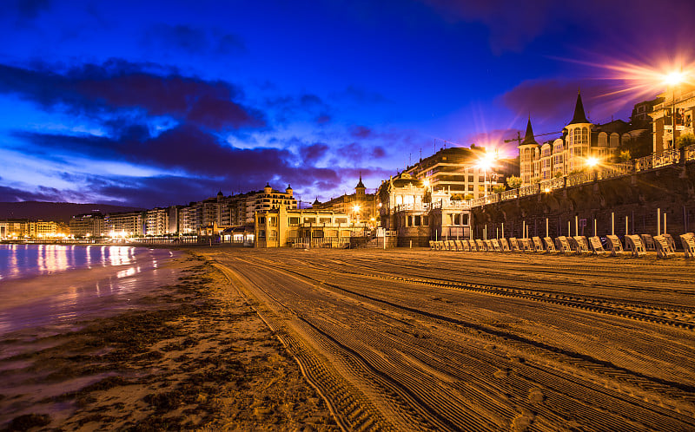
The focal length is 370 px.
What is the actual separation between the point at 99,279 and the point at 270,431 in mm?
20792

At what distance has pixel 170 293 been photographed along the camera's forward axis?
12.8 metres

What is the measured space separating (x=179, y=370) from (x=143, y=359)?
936mm

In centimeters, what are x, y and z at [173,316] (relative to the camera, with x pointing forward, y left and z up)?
(865, 405, -233)

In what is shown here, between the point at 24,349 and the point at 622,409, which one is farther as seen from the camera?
the point at 24,349

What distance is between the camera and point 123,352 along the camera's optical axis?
19.0 ft

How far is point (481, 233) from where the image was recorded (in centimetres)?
4669

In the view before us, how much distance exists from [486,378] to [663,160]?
2802cm

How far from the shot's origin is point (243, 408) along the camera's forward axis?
12.2ft

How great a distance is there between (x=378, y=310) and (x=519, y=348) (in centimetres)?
342

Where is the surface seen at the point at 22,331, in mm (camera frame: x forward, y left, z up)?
(7648, 6691, -2385)

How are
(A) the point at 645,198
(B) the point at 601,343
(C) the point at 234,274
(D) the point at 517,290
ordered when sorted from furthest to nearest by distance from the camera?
(A) the point at 645,198 → (C) the point at 234,274 → (D) the point at 517,290 → (B) the point at 601,343

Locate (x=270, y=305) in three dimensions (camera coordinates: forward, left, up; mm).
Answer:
(9477, 1959, -2291)

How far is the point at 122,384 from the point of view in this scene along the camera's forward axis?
444 cm

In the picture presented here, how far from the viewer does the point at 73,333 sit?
23.7 ft

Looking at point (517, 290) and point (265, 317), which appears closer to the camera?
point (265, 317)

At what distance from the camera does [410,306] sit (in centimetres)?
835

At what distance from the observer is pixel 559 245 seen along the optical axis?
2775cm

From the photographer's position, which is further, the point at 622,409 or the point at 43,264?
the point at 43,264

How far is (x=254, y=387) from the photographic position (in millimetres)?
4254

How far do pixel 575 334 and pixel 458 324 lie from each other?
69.2 inches

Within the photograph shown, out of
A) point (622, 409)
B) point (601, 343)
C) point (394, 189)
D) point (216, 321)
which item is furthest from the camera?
point (394, 189)

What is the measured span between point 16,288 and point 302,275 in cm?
1329
